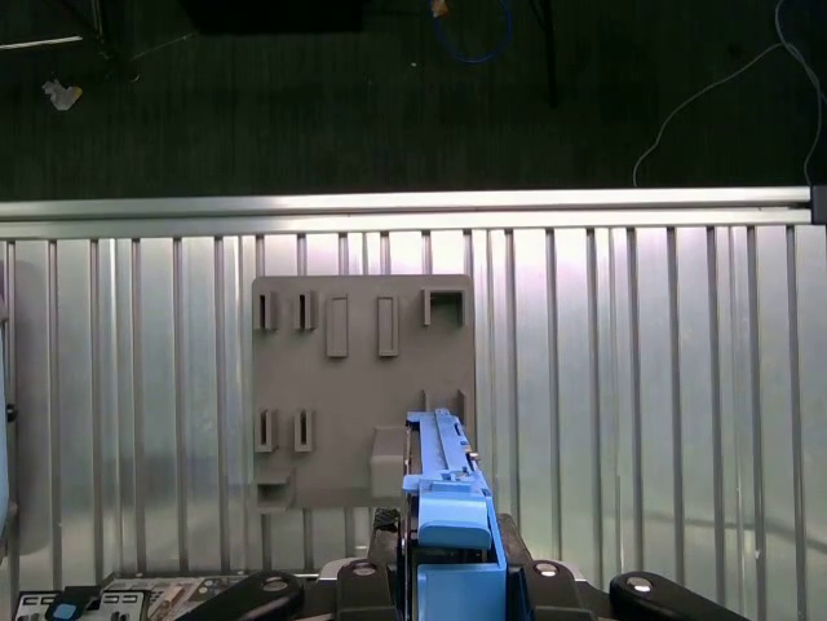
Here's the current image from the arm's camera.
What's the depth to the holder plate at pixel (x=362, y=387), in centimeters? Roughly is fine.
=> Approx. 48 centimeters.
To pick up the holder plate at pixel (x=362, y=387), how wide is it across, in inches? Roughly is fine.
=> Approx. 8 inches.
